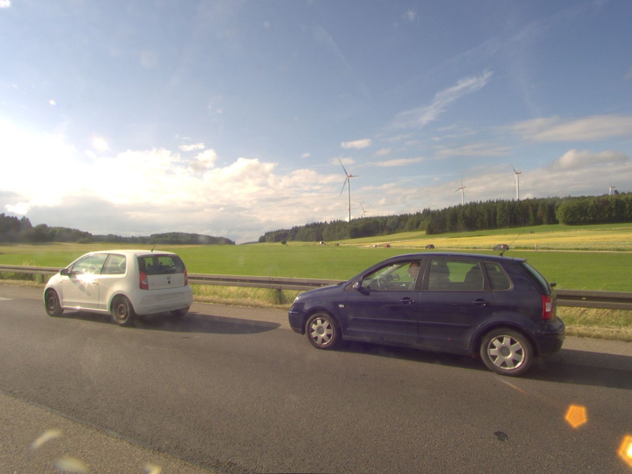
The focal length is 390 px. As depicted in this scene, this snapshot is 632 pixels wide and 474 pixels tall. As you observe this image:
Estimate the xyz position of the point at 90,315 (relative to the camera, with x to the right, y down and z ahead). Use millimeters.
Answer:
(-5143, 1709, 8509)

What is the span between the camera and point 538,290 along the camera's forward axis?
4661mm

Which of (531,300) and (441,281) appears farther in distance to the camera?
(441,281)

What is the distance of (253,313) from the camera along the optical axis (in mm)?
9028

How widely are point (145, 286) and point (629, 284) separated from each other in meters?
32.8

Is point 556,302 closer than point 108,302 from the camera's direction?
Yes

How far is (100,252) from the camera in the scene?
7.97 metres

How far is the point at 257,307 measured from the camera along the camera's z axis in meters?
10.0

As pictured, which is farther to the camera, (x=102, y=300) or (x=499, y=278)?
(x=102, y=300)

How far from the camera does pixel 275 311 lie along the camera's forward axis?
370 inches

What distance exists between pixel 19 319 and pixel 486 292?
29.6 ft

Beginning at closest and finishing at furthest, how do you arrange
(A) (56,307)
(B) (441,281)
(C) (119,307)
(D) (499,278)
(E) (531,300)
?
(E) (531,300), (D) (499,278), (B) (441,281), (C) (119,307), (A) (56,307)

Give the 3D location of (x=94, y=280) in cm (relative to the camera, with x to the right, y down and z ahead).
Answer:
(-456, 86, 771)

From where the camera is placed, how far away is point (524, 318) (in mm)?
4651

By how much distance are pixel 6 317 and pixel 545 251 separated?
297 ft

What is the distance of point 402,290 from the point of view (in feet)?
22.2

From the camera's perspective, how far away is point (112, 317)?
821 centimetres

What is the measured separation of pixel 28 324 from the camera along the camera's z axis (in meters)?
7.26

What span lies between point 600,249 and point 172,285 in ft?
299

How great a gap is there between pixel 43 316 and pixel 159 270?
307 cm

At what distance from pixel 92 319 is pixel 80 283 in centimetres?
80

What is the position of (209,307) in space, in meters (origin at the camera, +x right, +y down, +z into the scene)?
(-2.82, 1.76, 9.98)

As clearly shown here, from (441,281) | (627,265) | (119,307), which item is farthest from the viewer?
(627,265)
